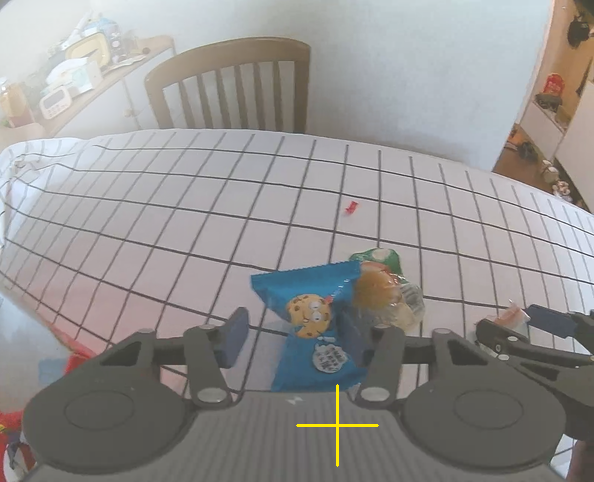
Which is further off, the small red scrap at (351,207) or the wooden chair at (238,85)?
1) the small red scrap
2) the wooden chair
2)
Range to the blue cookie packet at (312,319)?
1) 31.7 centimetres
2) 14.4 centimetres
2)
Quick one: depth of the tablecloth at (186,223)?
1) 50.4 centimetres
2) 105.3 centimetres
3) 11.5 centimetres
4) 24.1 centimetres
4)
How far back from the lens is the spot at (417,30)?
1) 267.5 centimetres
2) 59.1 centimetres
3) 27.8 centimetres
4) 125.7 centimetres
2)
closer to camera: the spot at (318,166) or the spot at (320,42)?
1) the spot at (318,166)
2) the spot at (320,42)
1)
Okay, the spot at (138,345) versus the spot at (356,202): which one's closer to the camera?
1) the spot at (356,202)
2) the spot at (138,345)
2)
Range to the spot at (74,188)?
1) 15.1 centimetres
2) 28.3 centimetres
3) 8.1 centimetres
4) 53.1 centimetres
2)
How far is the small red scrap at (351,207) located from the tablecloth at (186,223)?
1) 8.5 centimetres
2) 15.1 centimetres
2)
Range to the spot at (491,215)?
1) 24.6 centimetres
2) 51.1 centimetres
1)
